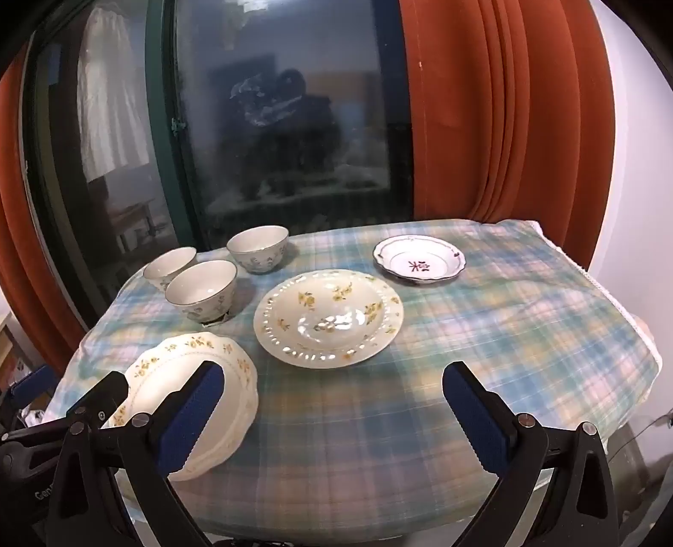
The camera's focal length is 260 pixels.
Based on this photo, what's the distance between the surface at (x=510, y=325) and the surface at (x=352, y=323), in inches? The straight-line distance between the surface at (x=510, y=325) and the surface at (x=352, y=323) is 9.7 inches.
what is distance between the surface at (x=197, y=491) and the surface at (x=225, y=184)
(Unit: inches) The surface at (x=225, y=184) lies at a distance from the surface at (x=197, y=491) of about 30.4 inches.
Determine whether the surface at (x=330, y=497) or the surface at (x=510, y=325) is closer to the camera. From the camera's viewpoint, the closer of the surface at (x=330, y=497) and the surface at (x=510, y=325) is the surface at (x=330, y=497).
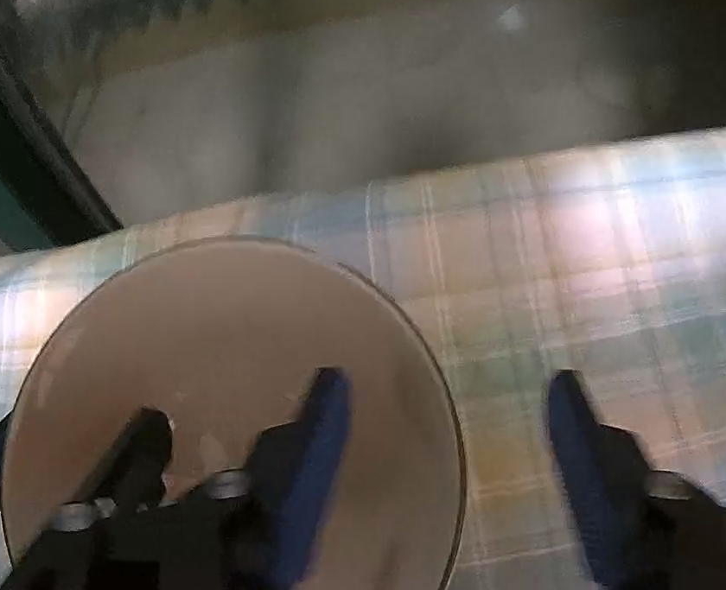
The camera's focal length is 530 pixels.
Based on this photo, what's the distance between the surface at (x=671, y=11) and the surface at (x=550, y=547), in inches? The straight-line distance between the surface at (x=671, y=11) and the surface at (x=550, y=547) is 15.6 inches.
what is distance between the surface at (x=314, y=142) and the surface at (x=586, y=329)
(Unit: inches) The surface at (x=586, y=329) lies at a distance from the surface at (x=314, y=142) of about 12.9 inches.
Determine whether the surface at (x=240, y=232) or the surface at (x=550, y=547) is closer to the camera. From the camera's viewpoint, the closer of the surface at (x=240, y=232) and the surface at (x=550, y=547) is the surface at (x=550, y=547).
